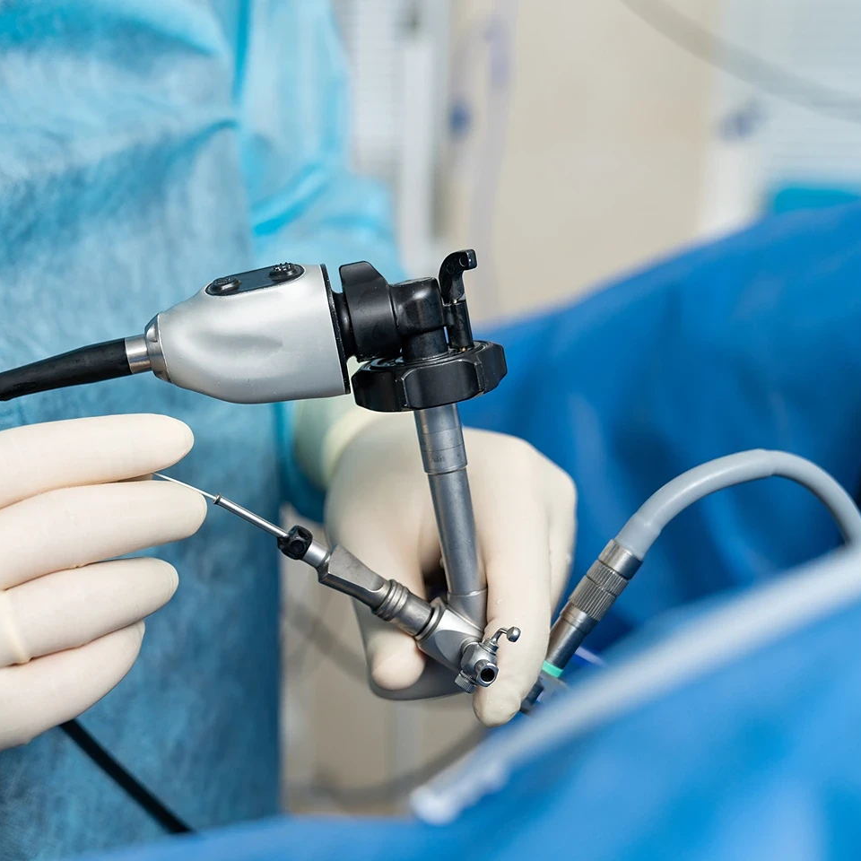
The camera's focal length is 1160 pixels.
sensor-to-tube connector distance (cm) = 32.6
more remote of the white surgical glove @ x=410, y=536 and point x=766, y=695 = white surgical glove @ x=410, y=536
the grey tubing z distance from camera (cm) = 31.9
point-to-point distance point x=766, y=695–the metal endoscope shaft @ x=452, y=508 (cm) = 11.2
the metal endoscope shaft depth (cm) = 30.7
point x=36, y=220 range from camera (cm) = 36.3
